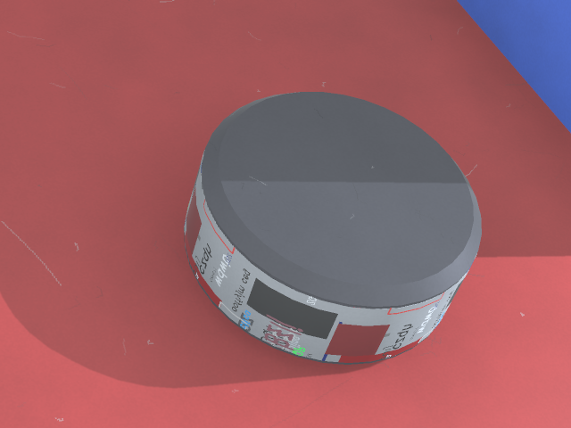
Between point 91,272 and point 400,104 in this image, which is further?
point 400,104

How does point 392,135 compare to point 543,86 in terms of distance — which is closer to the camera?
point 392,135

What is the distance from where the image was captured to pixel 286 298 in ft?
1.09

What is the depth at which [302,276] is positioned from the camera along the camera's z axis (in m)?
0.33

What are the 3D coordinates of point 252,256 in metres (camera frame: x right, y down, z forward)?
(-0.009, 0.011, 0.331)

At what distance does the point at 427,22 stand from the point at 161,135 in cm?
13.5

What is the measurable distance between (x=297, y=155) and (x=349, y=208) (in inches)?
0.91

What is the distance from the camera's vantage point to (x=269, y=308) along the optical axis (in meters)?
0.34

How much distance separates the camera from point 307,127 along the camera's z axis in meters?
0.37

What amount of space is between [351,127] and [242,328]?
0.235 ft

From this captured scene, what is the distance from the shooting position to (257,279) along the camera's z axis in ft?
1.09

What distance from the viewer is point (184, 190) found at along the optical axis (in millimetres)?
386

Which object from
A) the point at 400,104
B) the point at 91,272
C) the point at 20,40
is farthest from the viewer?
the point at 400,104

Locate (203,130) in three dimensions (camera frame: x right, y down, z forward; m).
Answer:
(-0.027, -0.028, 0.407)

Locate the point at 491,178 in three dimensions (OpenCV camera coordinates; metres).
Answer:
(0.072, -0.012, 0.427)

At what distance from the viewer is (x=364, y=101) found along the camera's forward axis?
0.38 metres

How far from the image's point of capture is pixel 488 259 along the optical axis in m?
0.40

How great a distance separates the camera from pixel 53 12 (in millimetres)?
428

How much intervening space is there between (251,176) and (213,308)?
0.134 ft

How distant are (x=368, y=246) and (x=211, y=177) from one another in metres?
0.05

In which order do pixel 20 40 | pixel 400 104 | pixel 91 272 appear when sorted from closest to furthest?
pixel 91 272
pixel 20 40
pixel 400 104

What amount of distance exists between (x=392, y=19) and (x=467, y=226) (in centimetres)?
14.5
